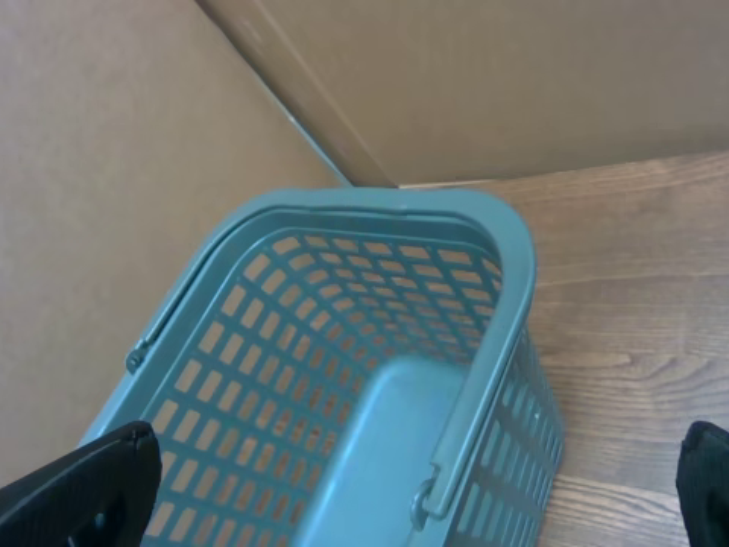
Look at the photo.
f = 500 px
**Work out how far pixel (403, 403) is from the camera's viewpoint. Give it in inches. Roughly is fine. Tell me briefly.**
The z-distance from the camera to pixel (403, 403) is 21 in.

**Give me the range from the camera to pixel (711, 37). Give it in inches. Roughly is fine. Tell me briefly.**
The estimated depth of pixel (711, 37) from the camera is 17 in.

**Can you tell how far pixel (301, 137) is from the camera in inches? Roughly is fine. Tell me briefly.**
Pixel (301, 137) is at a depth of 33 in.

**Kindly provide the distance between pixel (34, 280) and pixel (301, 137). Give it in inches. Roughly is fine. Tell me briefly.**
The vector from pixel (34, 280) to pixel (301, 137) has a length of 18 in.

